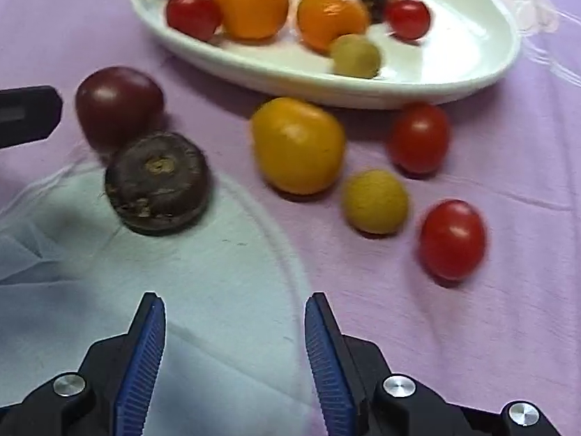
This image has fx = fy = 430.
The plate at (471,43) is the destination. Which way should the small yellow fruit at (374,197) be pushed: left or right?
=> right
In the photo, is the dark fruit at (119,103) right or left of the small yellow fruit at (374,197)?
=> left
In the image, is the small yellow fruit at (374,197) down or up with respect to the dark fruit at (119,103)?
=> down
Relative to where the small yellow fruit at (374,197) is, is the plate at (471,43) farther from the lens or closer to it?
=> farther
Is the small yellow fruit at (374,197) too wide to fit between gripper fingers opened all the way to 4.4 cm? Reply YES or NO.
=> NO
Based on the image, is the dark fruit at (119,103) more than 2 cm across? Reply YES or NO.
=> YES
To be placed on the small yellow fruit at (374,197), does the plate at (471,43) have to go down or up in the frame?
=> down
